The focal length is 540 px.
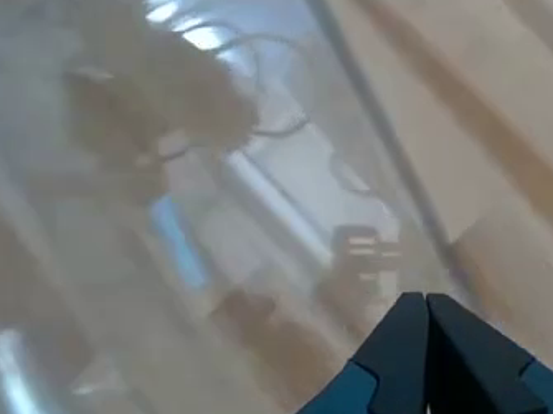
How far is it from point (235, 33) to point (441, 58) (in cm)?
8.7

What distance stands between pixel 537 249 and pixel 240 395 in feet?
0.46

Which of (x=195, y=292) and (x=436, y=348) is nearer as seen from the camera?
(x=436, y=348)

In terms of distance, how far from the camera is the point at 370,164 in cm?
21.6

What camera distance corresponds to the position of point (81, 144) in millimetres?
257

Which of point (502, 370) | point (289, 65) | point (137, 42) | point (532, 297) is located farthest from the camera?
point (137, 42)

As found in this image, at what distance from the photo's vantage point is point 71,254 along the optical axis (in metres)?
0.26

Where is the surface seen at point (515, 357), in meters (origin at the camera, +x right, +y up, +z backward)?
(0.033, -0.021, -0.070)

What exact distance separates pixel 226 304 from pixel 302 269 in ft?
0.12

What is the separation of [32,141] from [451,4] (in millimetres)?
193

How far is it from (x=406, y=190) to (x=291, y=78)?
0.07 m

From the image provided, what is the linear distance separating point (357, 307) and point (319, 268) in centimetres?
2.3

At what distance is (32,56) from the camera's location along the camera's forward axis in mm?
264

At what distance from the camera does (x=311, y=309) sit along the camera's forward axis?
0.739 feet

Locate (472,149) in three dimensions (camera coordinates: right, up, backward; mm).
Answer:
(78, 23, -203)

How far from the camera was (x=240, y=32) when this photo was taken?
0.23 meters

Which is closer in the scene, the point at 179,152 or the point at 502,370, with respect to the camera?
the point at 502,370

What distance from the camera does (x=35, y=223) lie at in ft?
0.87

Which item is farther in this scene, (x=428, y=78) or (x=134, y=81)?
(x=134, y=81)

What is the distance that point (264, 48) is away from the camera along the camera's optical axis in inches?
9.04

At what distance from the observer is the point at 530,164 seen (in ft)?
0.64

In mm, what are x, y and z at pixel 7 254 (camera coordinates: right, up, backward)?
(-120, -22, -270)

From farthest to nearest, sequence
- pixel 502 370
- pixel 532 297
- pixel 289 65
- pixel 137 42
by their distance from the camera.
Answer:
pixel 137 42 → pixel 289 65 → pixel 532 297 → pixel 502 370
